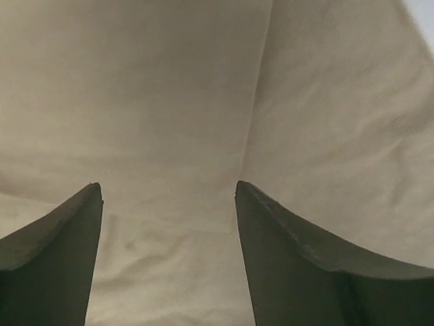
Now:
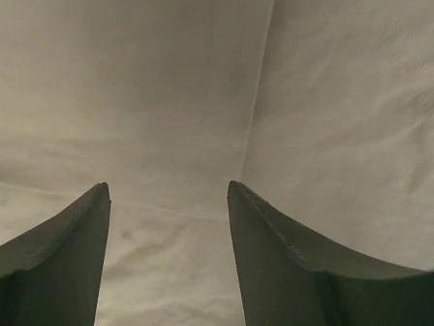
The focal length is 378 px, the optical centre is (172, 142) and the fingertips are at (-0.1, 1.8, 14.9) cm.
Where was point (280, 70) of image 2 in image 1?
[272, 94]
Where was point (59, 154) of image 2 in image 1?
[68, 170]
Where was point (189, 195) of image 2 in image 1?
[189, 208]
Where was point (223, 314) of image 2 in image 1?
[221, 324]
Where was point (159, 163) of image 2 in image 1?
[161, 177]
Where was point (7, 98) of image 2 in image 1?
[21, 117]
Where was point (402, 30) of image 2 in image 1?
[379, 62]
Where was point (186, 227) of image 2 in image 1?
[187, 238]
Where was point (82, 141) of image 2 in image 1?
[90, 156]
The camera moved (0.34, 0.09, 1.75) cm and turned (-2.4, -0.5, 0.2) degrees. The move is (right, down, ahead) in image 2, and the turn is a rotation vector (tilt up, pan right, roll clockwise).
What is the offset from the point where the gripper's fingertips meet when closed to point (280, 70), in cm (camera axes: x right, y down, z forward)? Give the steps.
Match in image 1: (272, 94)
Lens distortion: small
With the camera's turn undone = (272, 94) rotated by (2.4, 0.5, -0.2) degrees = (276, 77)
Shift in y = 77 - 70 = 7 px, too small to triangulate
Depth ≈ 16.5 cm
Right of the camera = (x - centre x) * depth / focal length = (280 - 172) * 16.5 / 378 = 4.7 cm
Down from the camera = (y - centre y) * depth / focal length = (70 - 142) * 16.5 / 378 = -3.1 cm
Offset = (right, down, depth) - fingertips = (4.7, -3.1, 16.5) - (-0.1, 1.8, 14.9) = (4.8, -4.9, 1.6) cm
Is that point where the fingertips would close? no
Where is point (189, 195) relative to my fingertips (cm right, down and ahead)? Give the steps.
Match in image 1: (189, 208)
Lens distortion: small
With the camera's turn undone = (189, 208) rotated by (2.4, 0.5, -0.2) degrees = (192, 192)
Shift in x = 192 - 189 = 3 px, too small to triangulate
Depth ≈ 21.4 cm
Right of the camera = (x - centre x) * depth / focal length = (189 - 172) * 21.4 / 378 = 1.0 cm
Down from the camera = (y - centre y) * depth / focal length = (195 - 142) * 21.4 / 378 = 3.0 cm
Offset = (right, down, depth) - fingertips = (1.0, 3.0, 21.4) - (-0.1, 1.8, 14.9) = (1.1, 1.2, 6.5) cm
Is that point where the fingertips would close? no
